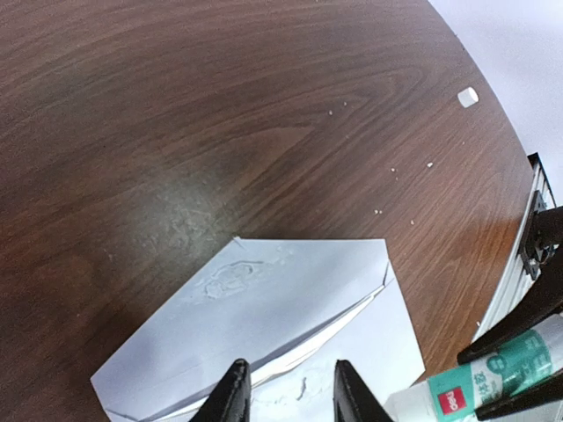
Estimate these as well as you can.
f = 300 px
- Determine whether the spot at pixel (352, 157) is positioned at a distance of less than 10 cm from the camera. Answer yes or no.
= No.
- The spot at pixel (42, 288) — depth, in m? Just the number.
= 0.121
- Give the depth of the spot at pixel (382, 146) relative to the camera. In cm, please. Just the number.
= 25.2
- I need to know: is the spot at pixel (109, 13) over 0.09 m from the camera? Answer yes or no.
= Yes.
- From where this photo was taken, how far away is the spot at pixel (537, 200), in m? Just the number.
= 0.411
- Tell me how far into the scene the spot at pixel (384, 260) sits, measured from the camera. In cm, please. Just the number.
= 22.4
